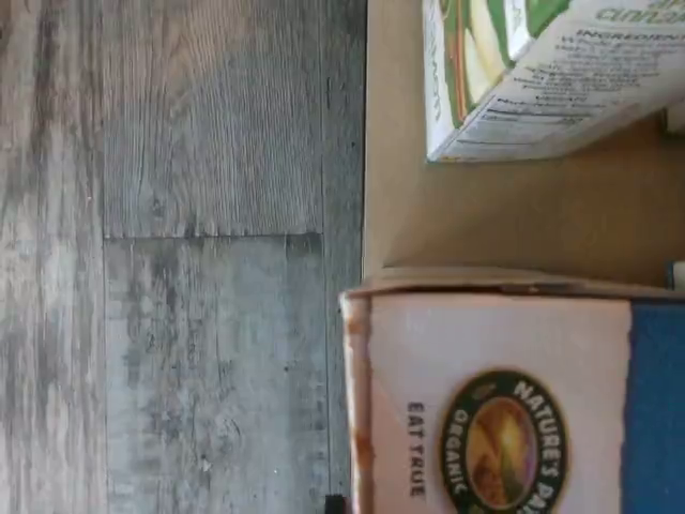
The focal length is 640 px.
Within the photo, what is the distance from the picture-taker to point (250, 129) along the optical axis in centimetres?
38.8

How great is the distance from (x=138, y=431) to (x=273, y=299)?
4.44 inches

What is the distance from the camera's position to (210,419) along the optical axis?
38.8 cm

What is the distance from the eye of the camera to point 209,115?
389 mm

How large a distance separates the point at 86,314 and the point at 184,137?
0.121 metres

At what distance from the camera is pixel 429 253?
1.002 feet

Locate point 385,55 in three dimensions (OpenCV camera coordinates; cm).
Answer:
(1.6, -10.1, 30.6)

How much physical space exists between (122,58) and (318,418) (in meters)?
0.246

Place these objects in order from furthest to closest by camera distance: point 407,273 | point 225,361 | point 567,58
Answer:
point 225,361 → point 407,273 → point 567,58

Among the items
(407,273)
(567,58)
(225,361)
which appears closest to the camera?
(567,58)

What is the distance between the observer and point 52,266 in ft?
1.285

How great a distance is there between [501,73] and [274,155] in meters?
0.239

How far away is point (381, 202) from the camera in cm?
30.7

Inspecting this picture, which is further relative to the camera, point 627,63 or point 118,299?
point 118,299

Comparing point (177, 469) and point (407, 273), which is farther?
point (177, 469)

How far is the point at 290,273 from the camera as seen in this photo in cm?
38.7

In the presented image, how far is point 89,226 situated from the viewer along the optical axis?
390mm

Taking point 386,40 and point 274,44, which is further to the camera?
point 274,44

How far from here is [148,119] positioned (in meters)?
0.389

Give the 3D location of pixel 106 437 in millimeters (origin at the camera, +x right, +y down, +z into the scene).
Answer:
(-147, 101, 390)

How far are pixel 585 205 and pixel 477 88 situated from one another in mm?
139

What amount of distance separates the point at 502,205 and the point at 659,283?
0.081 meters

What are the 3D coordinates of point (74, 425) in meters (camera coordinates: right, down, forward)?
(-0.167, 0.094, 0.391)
